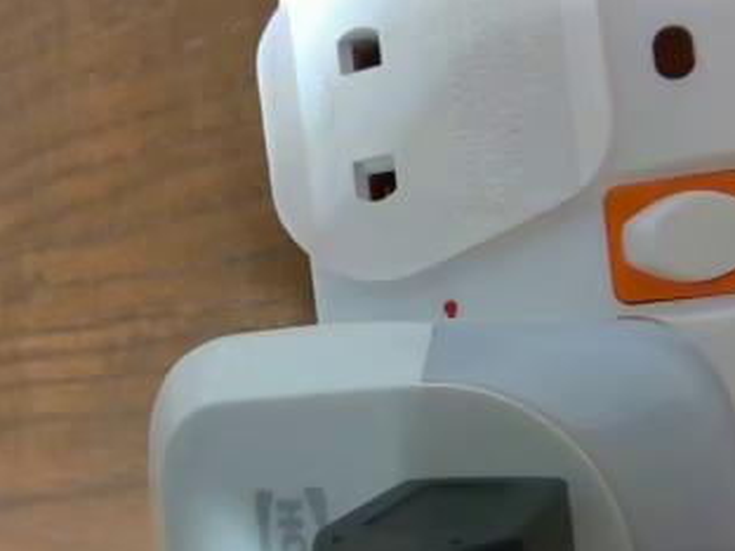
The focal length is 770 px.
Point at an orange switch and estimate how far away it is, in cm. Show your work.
Position in the image: (644, 286)
Edges: (688, 178), (702, 294)
Apparent size = √((702 - 688)² + (294 - 178)²) = 117 px
Real size ≈ 1.5 cm
Distance from the camera = focal length × real size / apparent size = 770 × 1.5 / 117 = 9.9 cm
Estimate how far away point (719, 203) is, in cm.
9.5
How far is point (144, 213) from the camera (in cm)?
15.7
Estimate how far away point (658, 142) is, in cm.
9.5
